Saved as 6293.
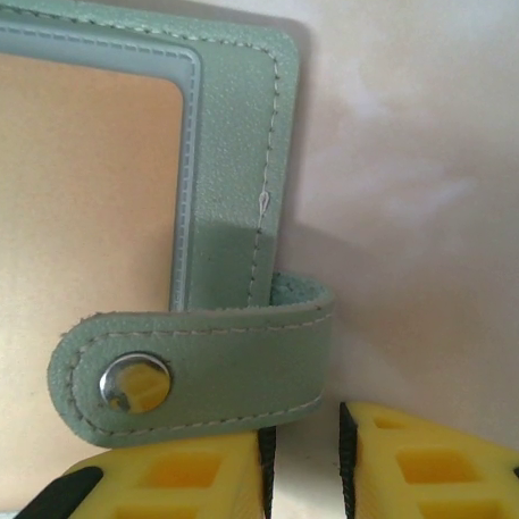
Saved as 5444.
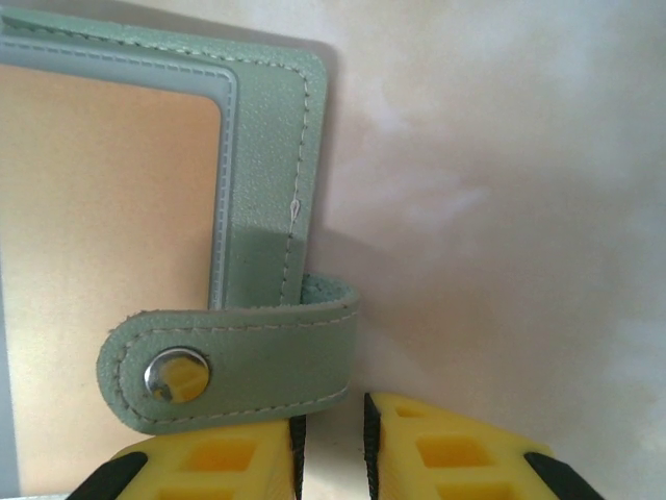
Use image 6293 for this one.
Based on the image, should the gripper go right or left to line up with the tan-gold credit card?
left
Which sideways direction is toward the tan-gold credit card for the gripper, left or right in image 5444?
left
